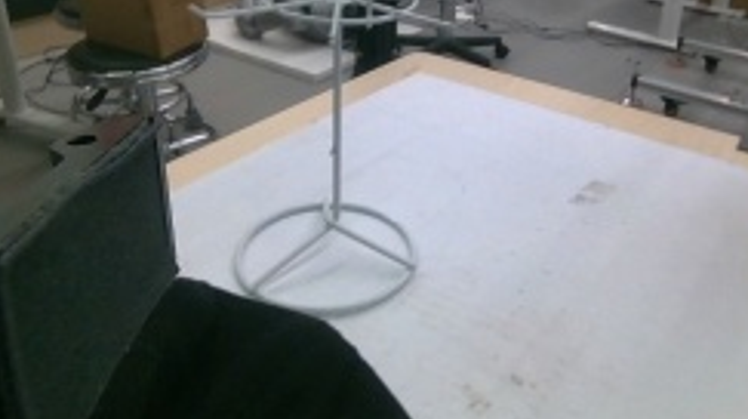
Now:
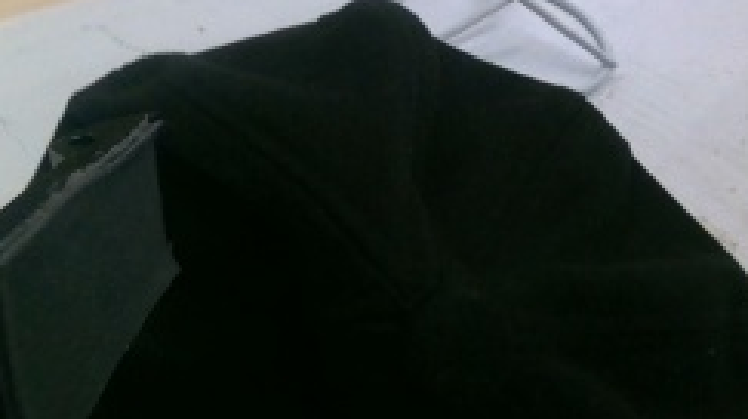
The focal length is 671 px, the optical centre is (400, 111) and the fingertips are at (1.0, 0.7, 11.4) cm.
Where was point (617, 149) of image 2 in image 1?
[334, 362]
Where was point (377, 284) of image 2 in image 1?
out of view
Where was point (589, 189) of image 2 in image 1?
[303, 393]
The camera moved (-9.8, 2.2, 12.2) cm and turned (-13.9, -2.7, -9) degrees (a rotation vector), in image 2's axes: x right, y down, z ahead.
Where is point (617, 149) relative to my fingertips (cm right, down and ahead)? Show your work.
Same point in image 1: (334, 362)
Lens distortion: small
With the camera's turn undone = (334, 362) rotated by (13.9, 2.7, 9) degrees = (345, 179)
Parallax in x = 345 - 617 = -272 px
Pixels from centre = 345 - 400 = -55 px
Depth = (focal length · move right - pixels from centre · move ahead) / parallax = (671 · (-9.8) - (-55) · 12.2) / (-272) = (-6575.8 - (-671)) / (-272) = -5904.8 / (-272) = 21.7 cm
Right of the camera = (x - centre x) · depth / focal length = (617 - 400) · 21.7 / 671 = 7.0 cm
Down from the camera = (y - centre y) · depth / focal length = (149 - 111) · 21.7 / 671 = 1.2 cm
From the fingertips = (right, down, depth) - fingertips = (7.0, 1.2, 21.7) - (1.0, 0.7, 11.4) = (6.0, 0.5, 10.3) cm
Would the fingertips close on that exact spot? no
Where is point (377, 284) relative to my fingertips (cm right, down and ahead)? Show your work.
Same point in image 1: out of view, so can't triangulate
Depth ≈ 12.6 cm
Right of the camera = (x - centre x) · depth / focal length = (377 - 400) · 12.6 / 671 = -0.4 cm
Down from the camera = (y - centre y) · depth / focal length = (284 - 111) · 12.6 / 671 = 3.2 cm
From the fingertips = (right, down, depth) - fingertips = (-0.4, 3.2, 12.6) - (1.0, 0.7, 11.4) = (-1.4, 2.5, 1.2) cm
Would the fingertips close on that exact spot? no
